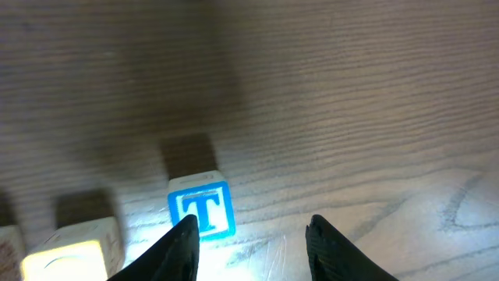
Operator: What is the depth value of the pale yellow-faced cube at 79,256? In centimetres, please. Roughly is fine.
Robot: Approximately 11 cm.
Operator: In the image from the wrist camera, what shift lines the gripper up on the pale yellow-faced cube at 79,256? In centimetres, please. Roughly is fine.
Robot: Left 7 cm, then down 2 cm.
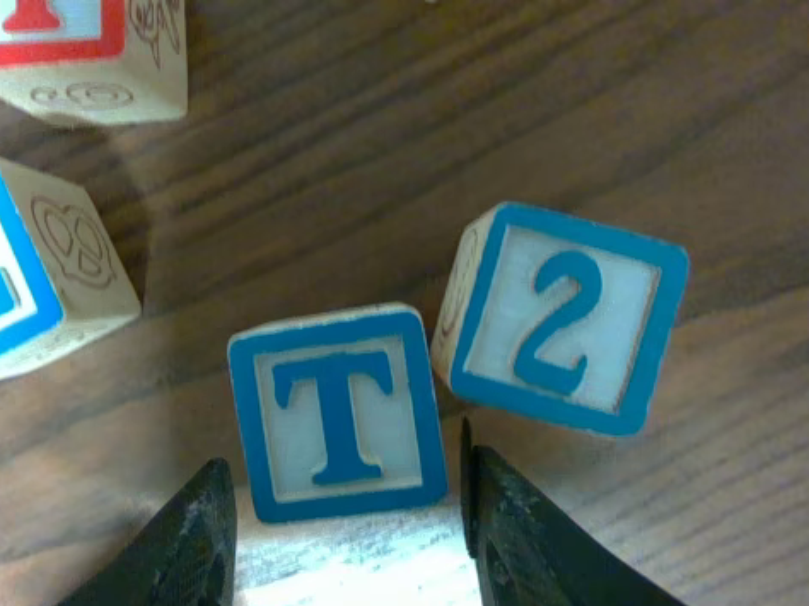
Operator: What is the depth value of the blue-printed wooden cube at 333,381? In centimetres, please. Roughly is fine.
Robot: Approximately 8 cm.
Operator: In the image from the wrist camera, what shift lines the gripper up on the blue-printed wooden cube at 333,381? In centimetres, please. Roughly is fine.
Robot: Left 0 cm, then up 3 cm.
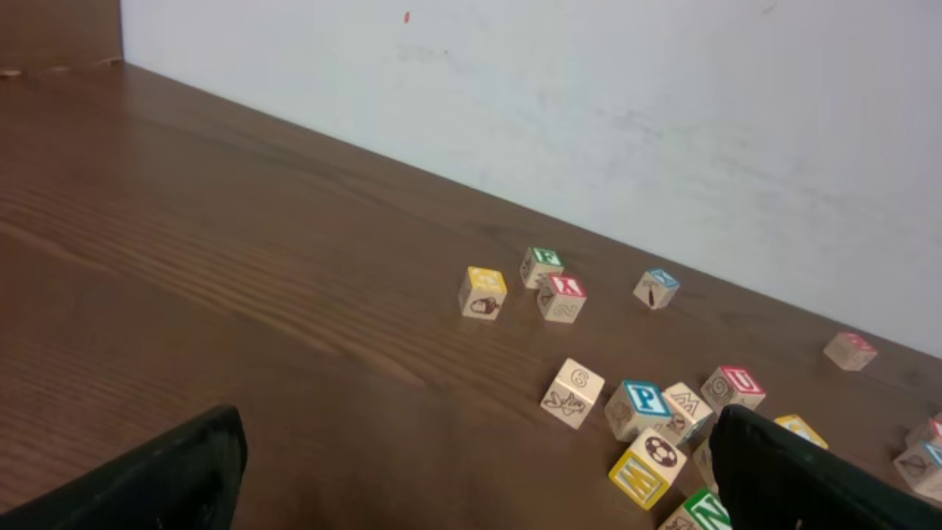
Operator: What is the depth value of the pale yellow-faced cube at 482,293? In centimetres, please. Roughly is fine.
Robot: Approximately 39 cm.
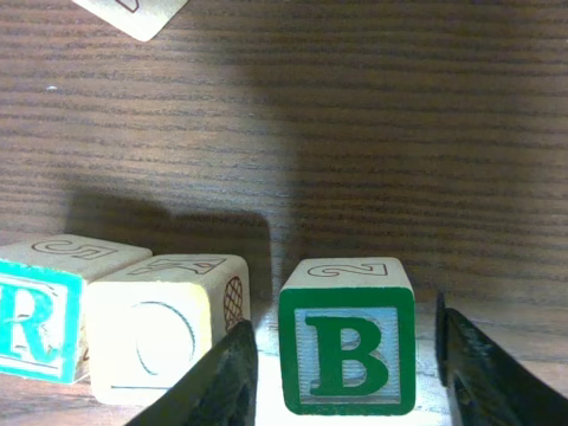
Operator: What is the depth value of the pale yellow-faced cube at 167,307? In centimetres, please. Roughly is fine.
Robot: Approximately 9 cm.
